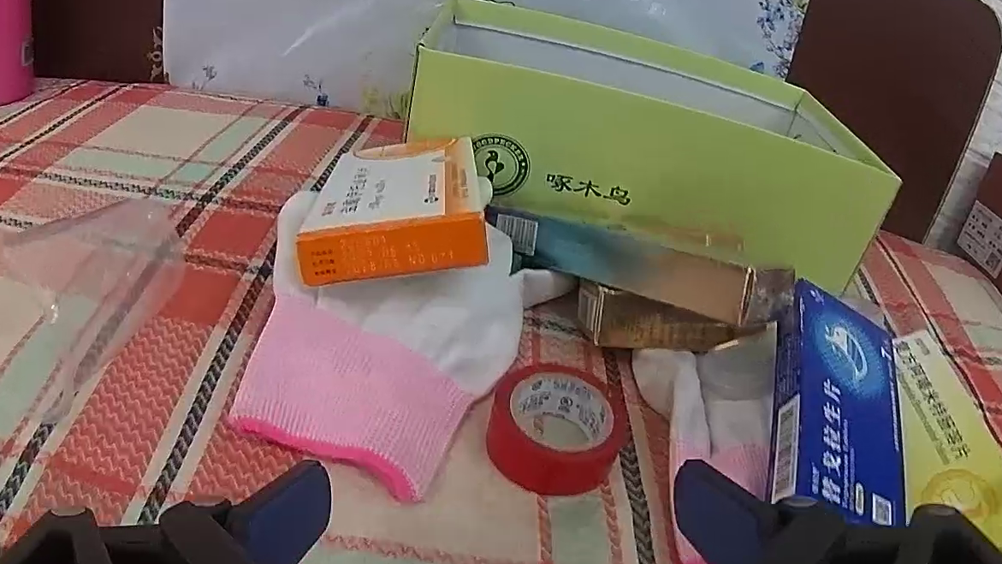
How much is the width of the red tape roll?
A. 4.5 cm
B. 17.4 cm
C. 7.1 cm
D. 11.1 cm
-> A.
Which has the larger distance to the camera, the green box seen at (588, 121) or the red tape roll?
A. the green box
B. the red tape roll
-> A.
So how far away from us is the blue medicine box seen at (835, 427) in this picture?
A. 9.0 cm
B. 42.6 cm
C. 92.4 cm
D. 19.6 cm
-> D.
